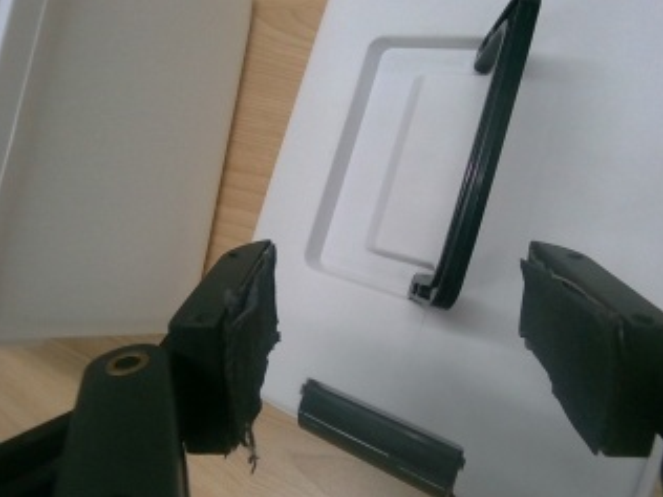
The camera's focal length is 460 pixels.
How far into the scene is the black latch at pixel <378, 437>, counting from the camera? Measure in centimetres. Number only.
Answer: 17.2
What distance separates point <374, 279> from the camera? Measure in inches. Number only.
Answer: 7.5
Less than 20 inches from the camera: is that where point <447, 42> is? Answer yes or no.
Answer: yes
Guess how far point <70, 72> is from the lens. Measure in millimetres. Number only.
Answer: 186
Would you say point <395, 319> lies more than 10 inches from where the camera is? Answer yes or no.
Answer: no
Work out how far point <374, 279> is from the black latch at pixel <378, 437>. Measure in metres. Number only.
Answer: 0.061
